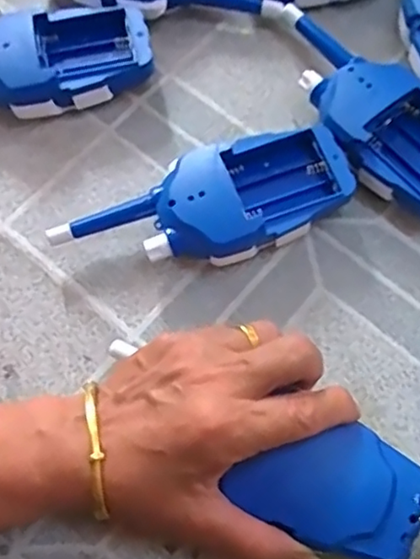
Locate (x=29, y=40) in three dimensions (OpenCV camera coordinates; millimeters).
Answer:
(-104, -139, 361)

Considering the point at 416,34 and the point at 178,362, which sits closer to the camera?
the point at 178,362

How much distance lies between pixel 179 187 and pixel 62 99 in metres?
0.10

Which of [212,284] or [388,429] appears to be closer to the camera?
[388,429]

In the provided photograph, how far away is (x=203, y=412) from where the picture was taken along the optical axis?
0.810 ft

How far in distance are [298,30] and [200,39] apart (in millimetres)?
64

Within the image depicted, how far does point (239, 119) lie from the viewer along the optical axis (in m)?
0.38

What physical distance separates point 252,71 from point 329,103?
6.8 cm

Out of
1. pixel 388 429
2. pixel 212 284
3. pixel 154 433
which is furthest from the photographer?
pixel 212 284

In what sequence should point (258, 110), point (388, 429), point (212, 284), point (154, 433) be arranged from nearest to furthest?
point (154, 433), point (388, 429), point (212, 284), point (258, 110)

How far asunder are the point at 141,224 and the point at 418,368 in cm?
17.5

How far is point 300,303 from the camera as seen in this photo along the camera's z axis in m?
0.33

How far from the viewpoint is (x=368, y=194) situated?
0.35 meters

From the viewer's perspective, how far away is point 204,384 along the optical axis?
25.6cm

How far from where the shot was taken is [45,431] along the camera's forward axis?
0.27 m

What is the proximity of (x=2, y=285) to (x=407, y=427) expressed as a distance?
0.23m

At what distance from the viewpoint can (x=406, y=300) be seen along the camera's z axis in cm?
33.1

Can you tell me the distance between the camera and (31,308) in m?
0.34

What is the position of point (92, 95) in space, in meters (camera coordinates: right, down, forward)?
(-0.070, -0.110, 0.369)

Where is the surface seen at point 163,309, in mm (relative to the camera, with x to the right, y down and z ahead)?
(-26, 17, 336)

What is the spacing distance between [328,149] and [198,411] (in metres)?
0.17

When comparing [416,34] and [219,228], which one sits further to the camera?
[416,34]

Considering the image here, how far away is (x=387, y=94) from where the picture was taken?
335 millimetres
